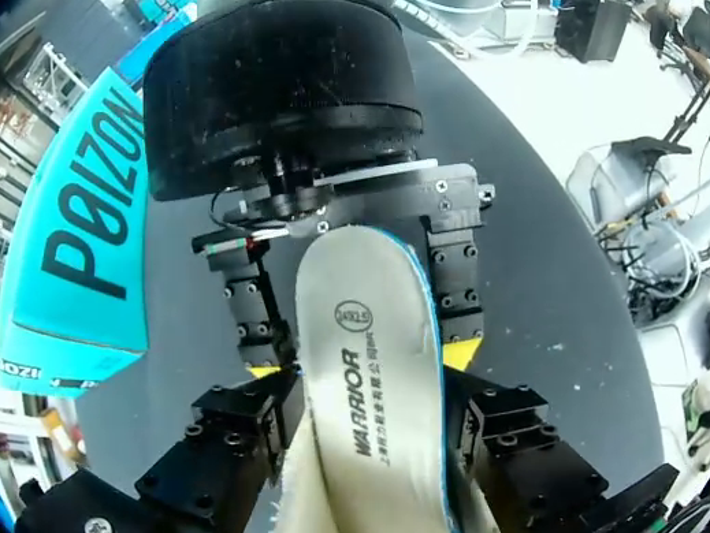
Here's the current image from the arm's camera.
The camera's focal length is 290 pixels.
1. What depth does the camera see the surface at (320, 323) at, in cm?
about 10.8 cm
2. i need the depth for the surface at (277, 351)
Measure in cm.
about 13.2 cm
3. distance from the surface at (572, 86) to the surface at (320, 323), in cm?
about 185.3 cm
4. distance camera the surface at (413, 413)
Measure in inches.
about 3.7 in
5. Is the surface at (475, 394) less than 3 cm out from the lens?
nope
